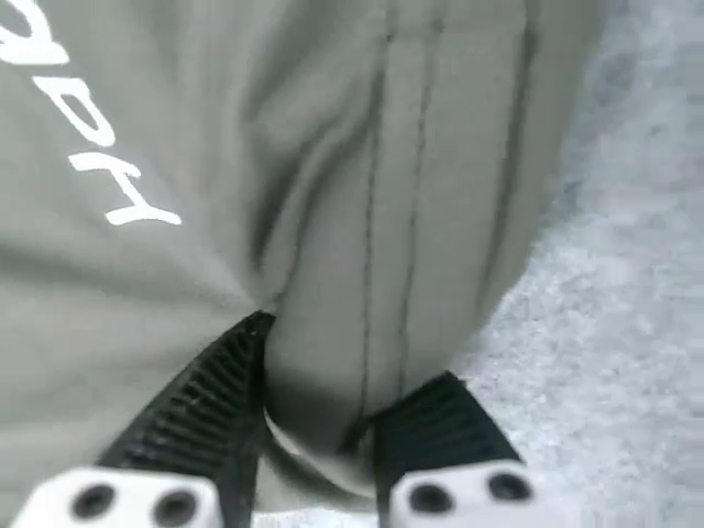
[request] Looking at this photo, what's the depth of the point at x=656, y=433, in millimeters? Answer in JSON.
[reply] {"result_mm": 156}
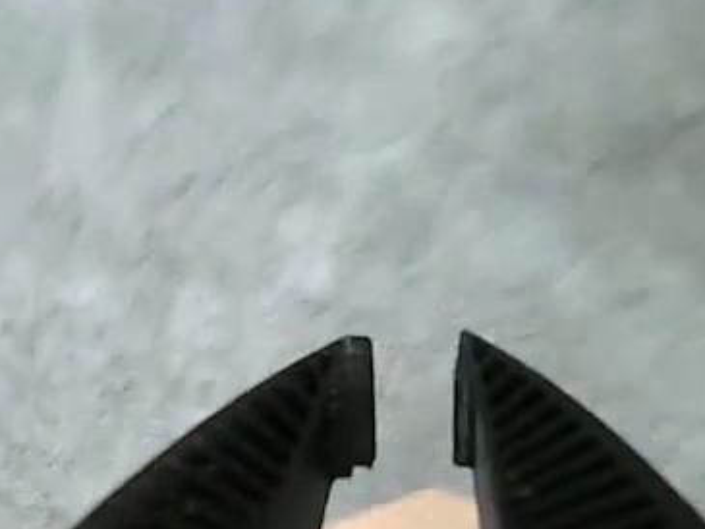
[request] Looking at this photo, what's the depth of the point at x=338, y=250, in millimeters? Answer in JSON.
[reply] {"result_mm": 191}
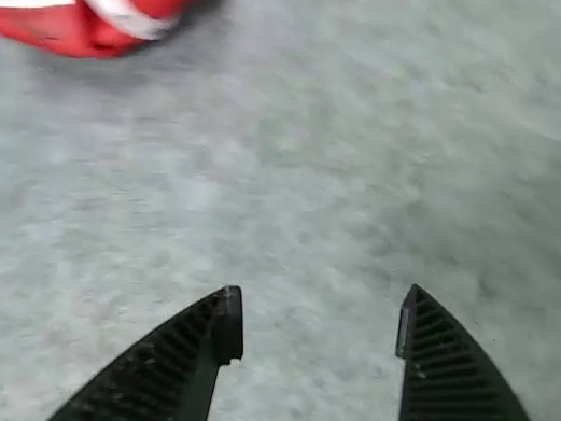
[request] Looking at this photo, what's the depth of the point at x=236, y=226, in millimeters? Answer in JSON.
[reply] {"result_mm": 195}
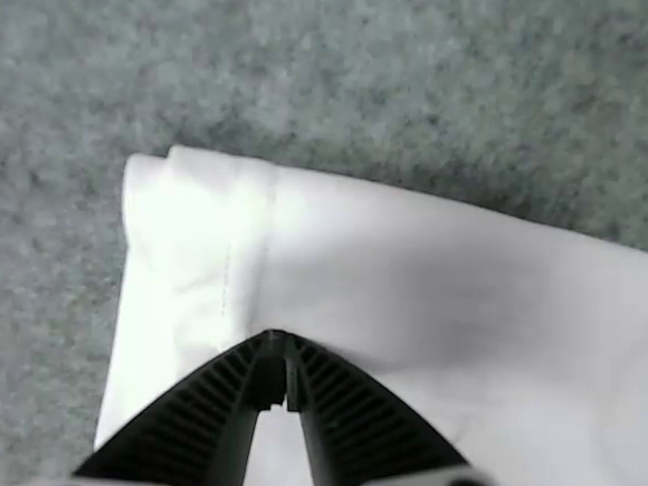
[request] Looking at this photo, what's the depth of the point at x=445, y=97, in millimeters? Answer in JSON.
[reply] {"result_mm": 93}
